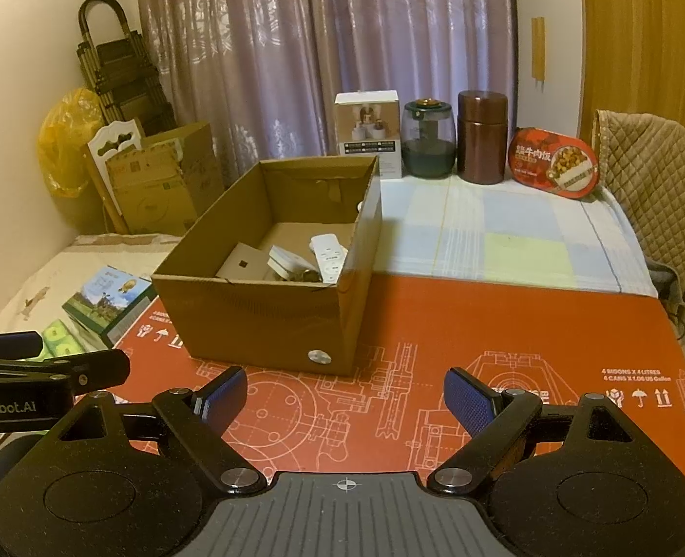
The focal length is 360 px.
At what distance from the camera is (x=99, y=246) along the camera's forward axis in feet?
4.320

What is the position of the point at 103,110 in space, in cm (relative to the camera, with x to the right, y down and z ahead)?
(-115.6, -81.2, 134.2)

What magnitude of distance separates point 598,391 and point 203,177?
4.593 feet

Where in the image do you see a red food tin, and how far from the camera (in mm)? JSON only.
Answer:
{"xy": [554, 162], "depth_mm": 641}

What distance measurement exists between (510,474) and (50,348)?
3.467 feet

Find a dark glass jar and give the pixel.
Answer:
(428, 139)

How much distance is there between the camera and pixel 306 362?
0.383m

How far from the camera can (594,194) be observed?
64.8 centimetres

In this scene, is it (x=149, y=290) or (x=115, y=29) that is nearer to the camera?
(x=149, y=290)

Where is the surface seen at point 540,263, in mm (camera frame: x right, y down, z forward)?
(304, -25, 503)

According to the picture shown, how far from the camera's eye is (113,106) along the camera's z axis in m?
1.419

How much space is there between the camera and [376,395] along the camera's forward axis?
14.40 inches

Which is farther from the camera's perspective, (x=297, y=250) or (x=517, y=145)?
(x=517, y=145)

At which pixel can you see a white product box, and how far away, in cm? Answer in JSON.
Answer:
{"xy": [369, 135], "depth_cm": 72.2}

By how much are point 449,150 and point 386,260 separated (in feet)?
1.143

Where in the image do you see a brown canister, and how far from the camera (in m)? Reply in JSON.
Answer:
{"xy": [484, 135], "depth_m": 0.669}

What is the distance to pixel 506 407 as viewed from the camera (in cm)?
8.0

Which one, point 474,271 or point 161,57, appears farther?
point 161,57

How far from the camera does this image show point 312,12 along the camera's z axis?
1300 millimetres

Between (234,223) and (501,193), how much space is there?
1.706ft

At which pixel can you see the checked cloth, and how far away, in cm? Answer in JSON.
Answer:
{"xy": [508, 244], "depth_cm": 54.8}

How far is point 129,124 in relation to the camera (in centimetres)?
137.8
